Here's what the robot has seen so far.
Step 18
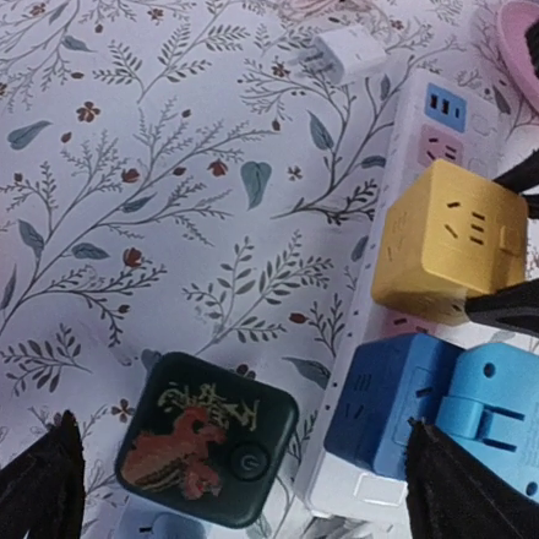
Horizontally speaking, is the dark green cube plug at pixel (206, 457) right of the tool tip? Nope.
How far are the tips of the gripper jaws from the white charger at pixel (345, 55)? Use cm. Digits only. 26.7
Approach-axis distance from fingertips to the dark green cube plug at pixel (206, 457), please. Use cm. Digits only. 2.4
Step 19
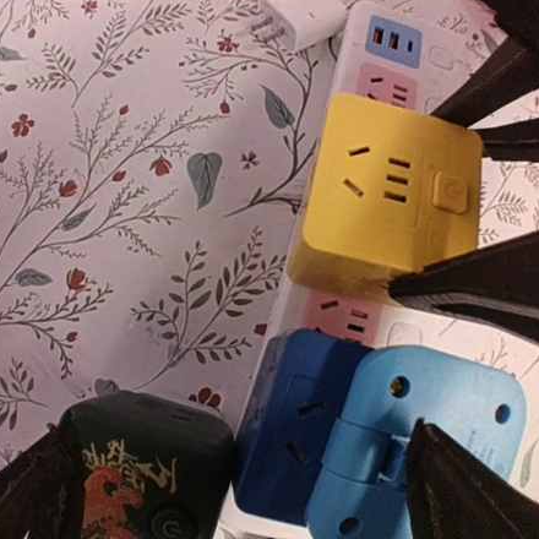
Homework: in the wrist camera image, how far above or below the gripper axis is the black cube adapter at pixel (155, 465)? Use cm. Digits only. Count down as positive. +2.1
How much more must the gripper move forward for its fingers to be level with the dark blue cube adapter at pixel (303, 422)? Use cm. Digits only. 1.6
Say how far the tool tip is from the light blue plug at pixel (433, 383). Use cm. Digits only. 5.2
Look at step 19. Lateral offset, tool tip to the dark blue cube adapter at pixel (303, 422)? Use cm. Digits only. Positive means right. +1.7
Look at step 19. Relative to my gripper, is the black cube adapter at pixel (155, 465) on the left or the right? left
